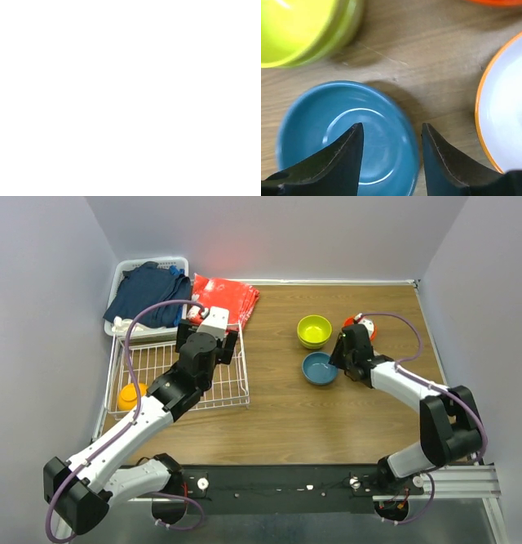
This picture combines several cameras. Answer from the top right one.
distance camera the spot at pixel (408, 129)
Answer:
About 17.0 centimetres
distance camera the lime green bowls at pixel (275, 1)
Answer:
About 20.3 centimetres
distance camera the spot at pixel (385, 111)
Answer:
About 19.9 centimetres
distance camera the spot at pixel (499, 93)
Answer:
About 16.8 centimetres
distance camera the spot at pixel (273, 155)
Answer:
About 25.6 centimetres
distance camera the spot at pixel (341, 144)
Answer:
About 11.0 centimetres
